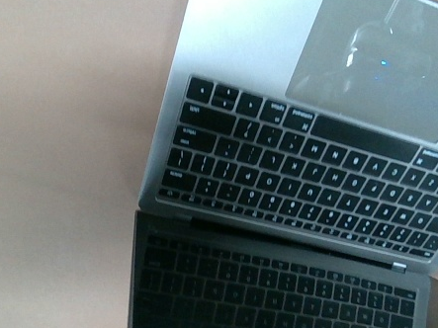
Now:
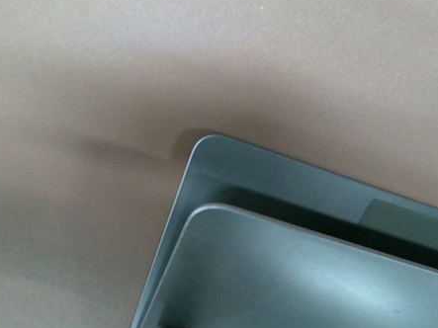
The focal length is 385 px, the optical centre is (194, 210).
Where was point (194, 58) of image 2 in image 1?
out of view
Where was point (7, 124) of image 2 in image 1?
out of view
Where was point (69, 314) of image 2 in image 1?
[116, 89]
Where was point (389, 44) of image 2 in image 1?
out of view
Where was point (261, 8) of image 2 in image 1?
out of view
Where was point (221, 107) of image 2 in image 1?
out of view
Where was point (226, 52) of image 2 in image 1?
out of view
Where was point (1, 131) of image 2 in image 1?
out of view
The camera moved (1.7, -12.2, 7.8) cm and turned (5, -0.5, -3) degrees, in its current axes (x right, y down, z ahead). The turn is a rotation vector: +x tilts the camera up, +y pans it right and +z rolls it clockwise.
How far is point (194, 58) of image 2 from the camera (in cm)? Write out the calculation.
In image 1: out of view, so can't triangulate
Depth by eye ≈ 14.9 cm
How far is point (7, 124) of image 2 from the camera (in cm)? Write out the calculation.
In image 1: out of view, so can't triangulate
Depth by eye ≈ 15.9 cm
